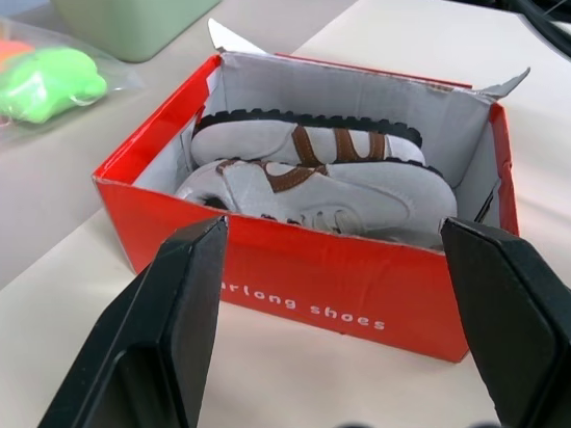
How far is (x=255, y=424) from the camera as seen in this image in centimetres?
18.4

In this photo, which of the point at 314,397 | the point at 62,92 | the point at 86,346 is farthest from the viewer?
the point at 62,92

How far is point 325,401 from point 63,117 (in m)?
0.327

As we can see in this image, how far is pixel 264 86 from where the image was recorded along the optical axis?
28.5 centimetres

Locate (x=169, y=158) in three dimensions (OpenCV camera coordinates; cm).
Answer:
(-6.9, -3.3, 24.6)

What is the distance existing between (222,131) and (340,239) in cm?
12.5

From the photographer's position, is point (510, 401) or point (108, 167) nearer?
point (510, 401)

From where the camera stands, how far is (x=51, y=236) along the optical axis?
0.885 feet

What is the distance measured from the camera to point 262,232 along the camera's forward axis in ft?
0.587

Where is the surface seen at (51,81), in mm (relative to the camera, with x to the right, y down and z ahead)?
(-195, -111, 347)

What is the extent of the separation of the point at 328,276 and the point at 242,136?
4.42 inches

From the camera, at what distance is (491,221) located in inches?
8.05

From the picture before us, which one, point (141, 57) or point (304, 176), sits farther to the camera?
point (141, 57)

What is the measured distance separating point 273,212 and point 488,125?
0.484 feet

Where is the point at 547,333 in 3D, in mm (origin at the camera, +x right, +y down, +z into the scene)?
(40, 18, 60)

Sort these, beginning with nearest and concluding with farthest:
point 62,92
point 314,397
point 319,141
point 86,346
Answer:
1. point 86,346
2. point 314,397
3. point 319,141
4. point 62,92

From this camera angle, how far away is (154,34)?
1.428 feet

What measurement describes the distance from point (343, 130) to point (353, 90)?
36 millimetres

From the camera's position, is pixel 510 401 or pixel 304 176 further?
pixel 304 176

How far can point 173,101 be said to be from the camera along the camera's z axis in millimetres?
242

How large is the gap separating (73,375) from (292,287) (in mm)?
146

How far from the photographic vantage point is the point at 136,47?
16.80 inches

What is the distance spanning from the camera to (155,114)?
23.1 cm
